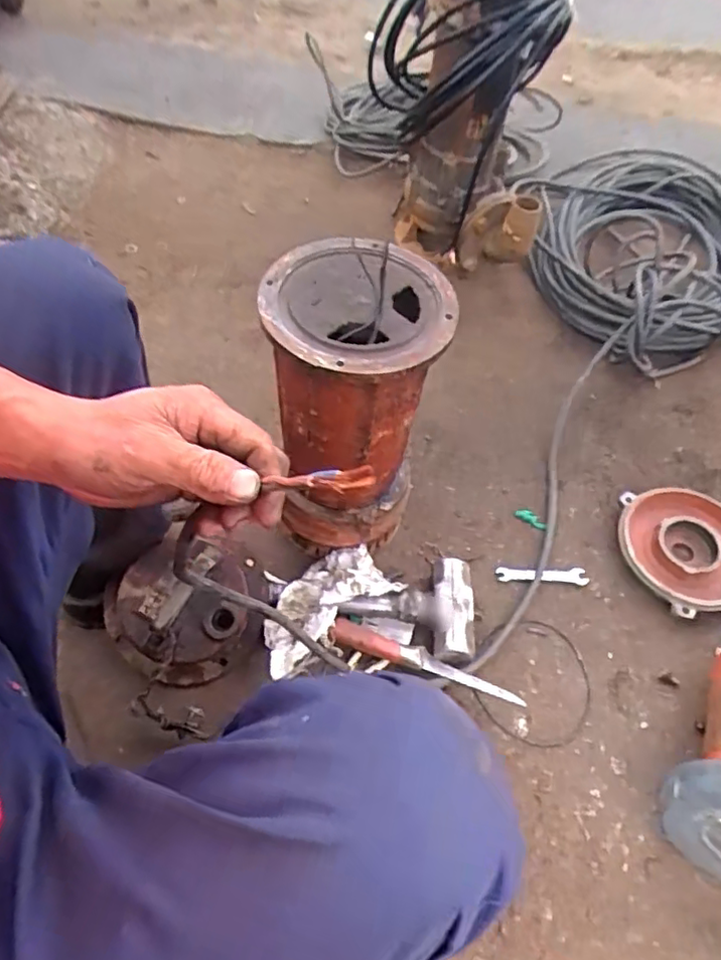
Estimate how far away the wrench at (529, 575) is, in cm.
85.9
